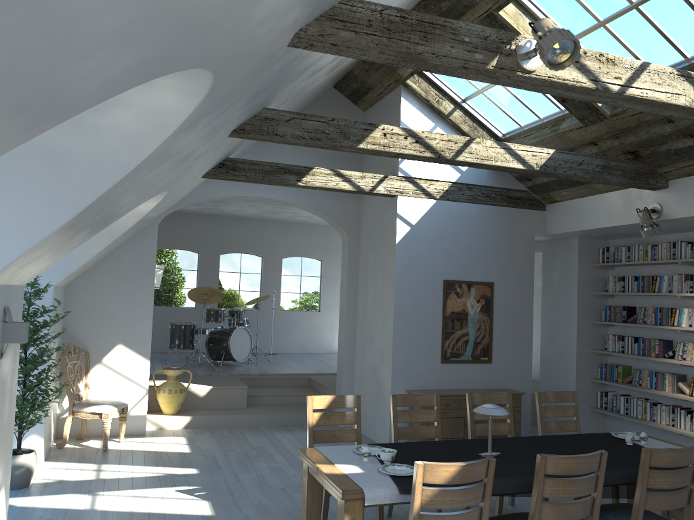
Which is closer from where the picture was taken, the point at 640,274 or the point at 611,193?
the point at 611,193

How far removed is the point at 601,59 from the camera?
3.54m

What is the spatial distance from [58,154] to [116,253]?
466 cm

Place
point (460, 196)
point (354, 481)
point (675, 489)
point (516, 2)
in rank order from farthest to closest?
point (460, 196), point (516, 2), point (675, 489), point (354, 481)

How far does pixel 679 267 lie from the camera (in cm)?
739

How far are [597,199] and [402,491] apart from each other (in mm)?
5118

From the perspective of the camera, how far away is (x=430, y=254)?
7.53m

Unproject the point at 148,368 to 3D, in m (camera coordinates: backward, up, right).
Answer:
(-7.54, -1.36, -2.49)

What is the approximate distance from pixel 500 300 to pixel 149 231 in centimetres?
460

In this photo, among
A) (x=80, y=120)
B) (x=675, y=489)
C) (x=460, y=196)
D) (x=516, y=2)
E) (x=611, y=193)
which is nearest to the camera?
(x=80, y=120)

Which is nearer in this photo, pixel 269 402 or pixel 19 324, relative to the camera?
pixel 19 324

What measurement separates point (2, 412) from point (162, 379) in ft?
17.0

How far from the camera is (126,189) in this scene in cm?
365

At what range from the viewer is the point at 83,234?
4154 millimetres

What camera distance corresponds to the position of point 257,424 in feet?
27.0

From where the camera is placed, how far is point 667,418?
720 cm

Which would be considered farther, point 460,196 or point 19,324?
point 460,196

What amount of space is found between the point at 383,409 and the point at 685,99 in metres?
4.96

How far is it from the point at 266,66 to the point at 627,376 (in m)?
6.81

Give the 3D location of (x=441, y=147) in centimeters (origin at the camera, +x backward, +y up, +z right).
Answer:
(-541, 102, 85)

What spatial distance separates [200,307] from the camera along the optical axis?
12813 millimetres

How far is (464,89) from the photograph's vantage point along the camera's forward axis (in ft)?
24.2

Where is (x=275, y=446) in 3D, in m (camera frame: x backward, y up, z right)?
(-7.18, -2.23, -0.85)
